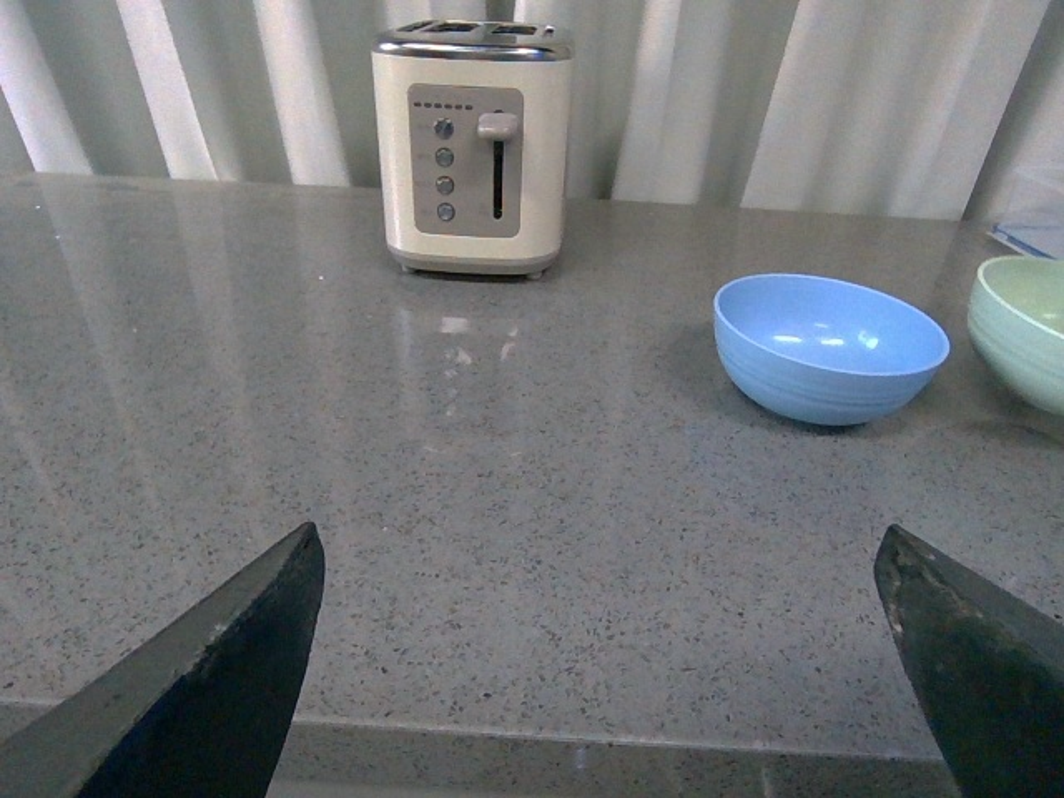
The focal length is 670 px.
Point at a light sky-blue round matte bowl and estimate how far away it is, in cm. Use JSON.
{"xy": [825, 349], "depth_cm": 44.1}
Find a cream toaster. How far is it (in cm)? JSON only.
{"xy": [471, 95], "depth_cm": 46.8}
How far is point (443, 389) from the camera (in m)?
0.414
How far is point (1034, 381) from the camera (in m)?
0.354
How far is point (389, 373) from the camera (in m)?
0.428
